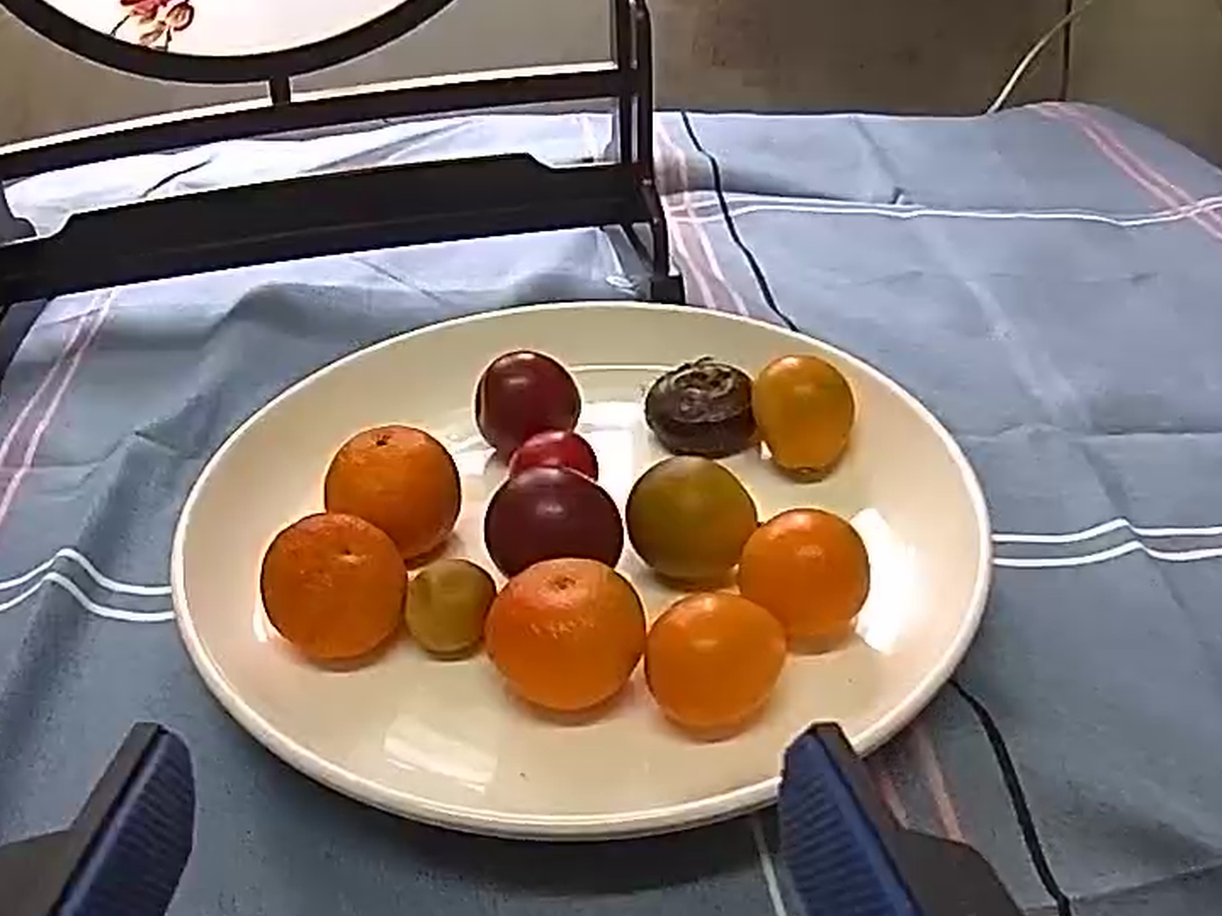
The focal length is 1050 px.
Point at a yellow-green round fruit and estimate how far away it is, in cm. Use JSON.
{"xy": [690, 517], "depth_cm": 30.7}
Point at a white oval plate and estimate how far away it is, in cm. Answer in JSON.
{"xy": [408, 731], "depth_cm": 28.3}
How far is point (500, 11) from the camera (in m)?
1.089
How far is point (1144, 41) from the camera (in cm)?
103.5
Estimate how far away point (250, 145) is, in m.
0.716
